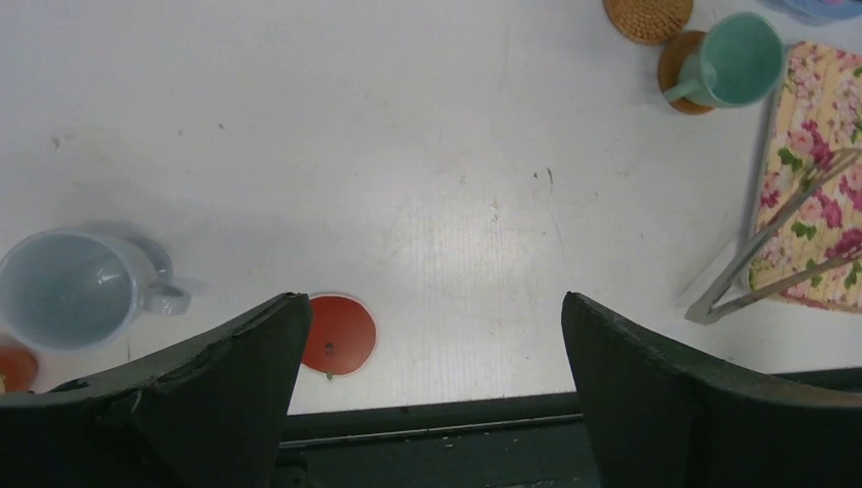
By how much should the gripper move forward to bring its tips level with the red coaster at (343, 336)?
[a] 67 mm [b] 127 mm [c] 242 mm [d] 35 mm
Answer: b
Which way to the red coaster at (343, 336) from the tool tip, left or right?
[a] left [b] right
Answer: a
